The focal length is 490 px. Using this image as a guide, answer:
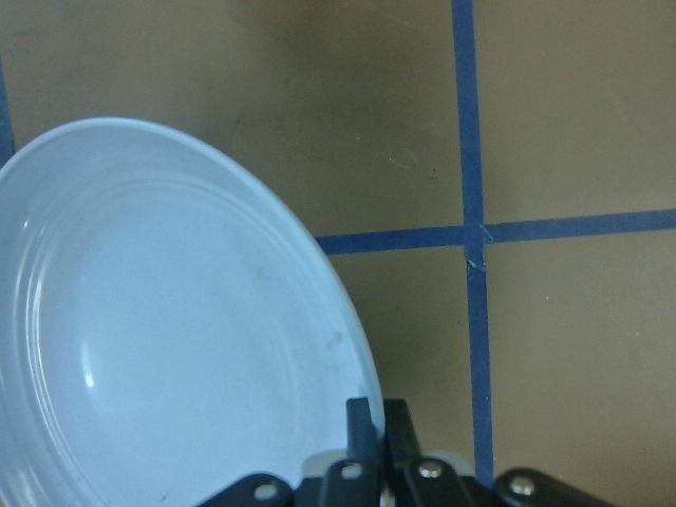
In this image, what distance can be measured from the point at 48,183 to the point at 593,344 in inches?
10.21

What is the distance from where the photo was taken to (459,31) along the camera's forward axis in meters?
0.239

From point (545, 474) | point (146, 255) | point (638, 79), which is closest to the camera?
point (545, 474)

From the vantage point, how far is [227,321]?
171 mm

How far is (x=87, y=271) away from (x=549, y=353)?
22.3 centimetres

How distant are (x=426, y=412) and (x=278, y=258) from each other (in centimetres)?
15.3

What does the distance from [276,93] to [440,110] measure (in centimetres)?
8.3

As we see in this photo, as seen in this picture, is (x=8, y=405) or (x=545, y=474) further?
(x=8, y=405)

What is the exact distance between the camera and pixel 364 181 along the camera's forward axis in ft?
0.824

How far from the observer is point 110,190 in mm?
171

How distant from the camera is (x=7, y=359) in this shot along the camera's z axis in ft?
0.638

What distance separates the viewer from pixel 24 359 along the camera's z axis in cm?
19.5

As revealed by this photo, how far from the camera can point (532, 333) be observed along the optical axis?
257 mm

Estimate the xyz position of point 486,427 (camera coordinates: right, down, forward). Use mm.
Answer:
(79, 94, 265)

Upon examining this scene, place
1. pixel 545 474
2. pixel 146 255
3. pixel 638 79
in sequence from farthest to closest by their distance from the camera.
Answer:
pixel 638 79 > pixel 146 255 > pixel 545 474

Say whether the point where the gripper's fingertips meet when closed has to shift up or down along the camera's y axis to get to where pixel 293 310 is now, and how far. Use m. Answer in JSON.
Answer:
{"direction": "up", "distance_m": 0.039}

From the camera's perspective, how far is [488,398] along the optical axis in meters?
0.263

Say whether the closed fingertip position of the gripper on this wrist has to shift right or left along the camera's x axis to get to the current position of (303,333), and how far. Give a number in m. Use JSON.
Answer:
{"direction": "left", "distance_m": 0.024}

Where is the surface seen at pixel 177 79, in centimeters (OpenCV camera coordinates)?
(-8.2, -8.8, 24.9)

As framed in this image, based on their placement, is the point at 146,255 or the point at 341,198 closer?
the point at 146,255

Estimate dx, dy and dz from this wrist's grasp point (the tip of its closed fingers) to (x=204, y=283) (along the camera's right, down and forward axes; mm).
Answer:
(-59, -47, 11)

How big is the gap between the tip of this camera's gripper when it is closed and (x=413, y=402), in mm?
111

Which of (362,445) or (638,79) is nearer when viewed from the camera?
(362,445)

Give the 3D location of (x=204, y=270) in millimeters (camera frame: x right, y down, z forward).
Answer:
(-47, 6, 170)

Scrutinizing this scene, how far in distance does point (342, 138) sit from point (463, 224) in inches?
2.96

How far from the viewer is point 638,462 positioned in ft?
0.864
